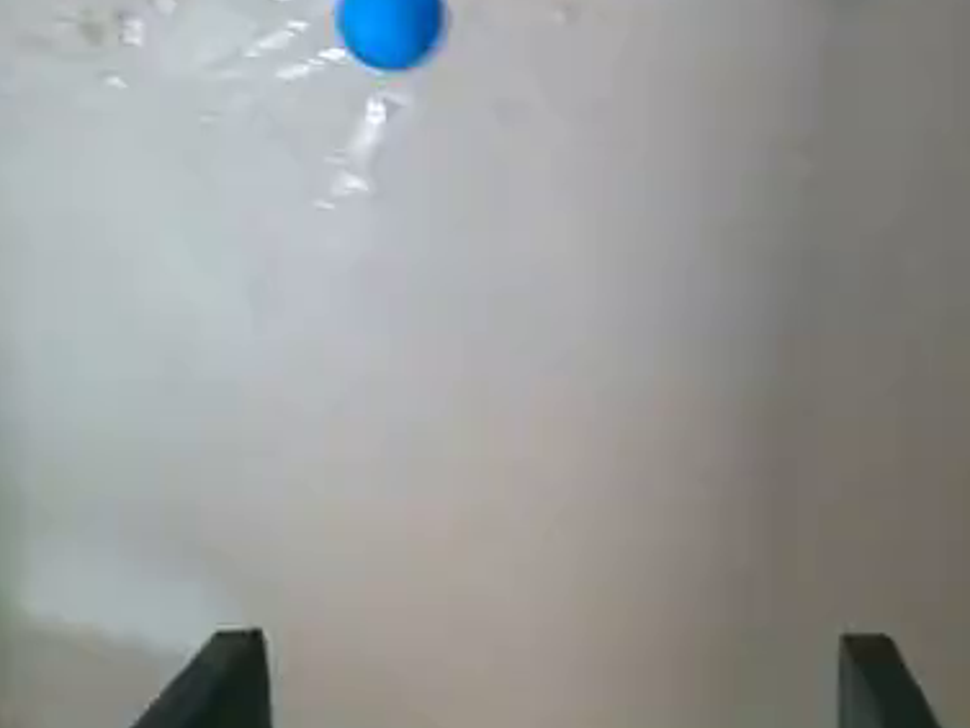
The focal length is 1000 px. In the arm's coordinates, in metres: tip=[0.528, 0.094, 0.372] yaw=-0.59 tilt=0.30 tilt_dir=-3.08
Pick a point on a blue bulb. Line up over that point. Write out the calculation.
Blue bulb: pixel (394, 19)
Going straight down, the gripper lands at: (774, 197)
Gap right in the image: about -0.120 m
Gap up in the image: about 0.089 m
Image right, in the arm's axes = (cos(yaw), sin(yaw)) = (cos(-0.59), sin(-0.59)) = (0.831, -0.556)
Image up, in the arm's axes = (-sin(yaw), cos(yaw)) = (0.556, 0.831)
Move = gap right * image right + gap up * image up = -0.120 * (0.831, -0.556) + 0.089 * (0.556, 0.831) = (-0.050, 0.141) m
Target = tip + move = (0.528, 0.094) + (-0.050, 0.141) = (0.478, 0.235) m
Distance to move = sqrt((-0.050)^2 + 0.141^2) = 0.150 m
Already lined up (within 0.02 m)? 0.150 >= 0.02, so no
